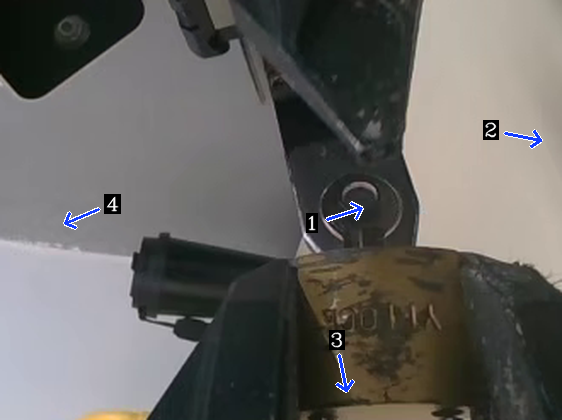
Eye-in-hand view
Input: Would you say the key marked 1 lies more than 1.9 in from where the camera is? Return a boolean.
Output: True
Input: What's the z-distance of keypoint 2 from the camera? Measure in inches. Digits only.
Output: 11
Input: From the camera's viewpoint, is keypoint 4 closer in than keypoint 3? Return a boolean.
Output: False
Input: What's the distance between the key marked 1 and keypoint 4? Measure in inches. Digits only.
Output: 34
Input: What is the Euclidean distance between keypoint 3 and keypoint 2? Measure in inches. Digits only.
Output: 9
